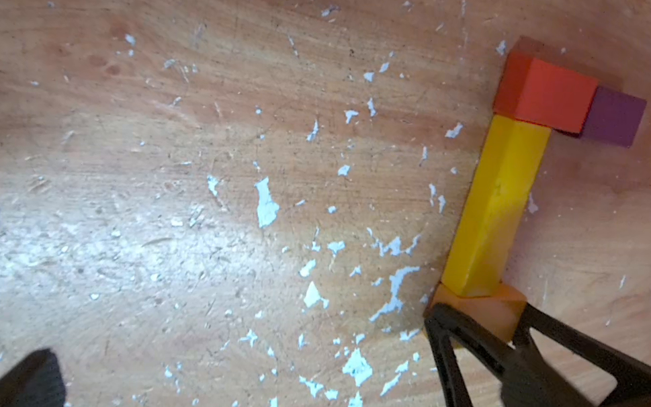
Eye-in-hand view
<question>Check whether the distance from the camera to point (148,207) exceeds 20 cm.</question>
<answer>No</answer>
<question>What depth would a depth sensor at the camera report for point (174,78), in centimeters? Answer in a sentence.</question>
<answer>I'd say 14.1 cm.</answer>
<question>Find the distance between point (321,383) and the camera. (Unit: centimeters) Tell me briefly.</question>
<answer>24.0 cm or so.</answer>
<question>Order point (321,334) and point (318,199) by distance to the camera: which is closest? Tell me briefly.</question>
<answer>Closer: point (318,199)</answer>
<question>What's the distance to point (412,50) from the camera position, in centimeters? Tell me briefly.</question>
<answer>19.1 cm, roughly.</answer>
